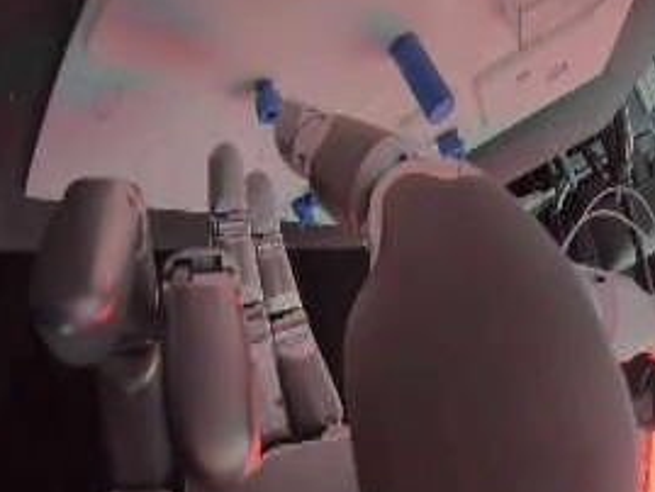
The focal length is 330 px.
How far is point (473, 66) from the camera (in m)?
0.22
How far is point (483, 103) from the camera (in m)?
0.27
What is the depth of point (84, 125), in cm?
12.3
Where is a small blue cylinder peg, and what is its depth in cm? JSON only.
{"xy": [422, 76], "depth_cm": 14.5}
